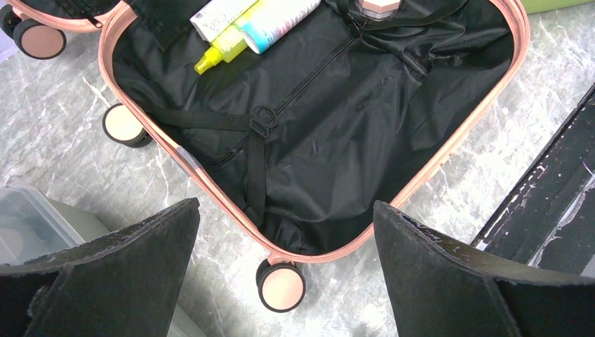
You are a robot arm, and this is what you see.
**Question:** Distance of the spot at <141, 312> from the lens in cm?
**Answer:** ~9.6 centimeters.

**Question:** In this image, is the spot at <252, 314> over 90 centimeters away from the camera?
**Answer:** No.

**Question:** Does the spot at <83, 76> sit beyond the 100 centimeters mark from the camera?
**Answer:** No.

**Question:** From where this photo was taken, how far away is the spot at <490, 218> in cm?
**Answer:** ~41.1 centimeters.

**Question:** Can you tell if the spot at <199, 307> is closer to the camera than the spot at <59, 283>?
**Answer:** No.

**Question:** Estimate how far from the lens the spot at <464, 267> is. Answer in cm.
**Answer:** ~7.1 centimeters.

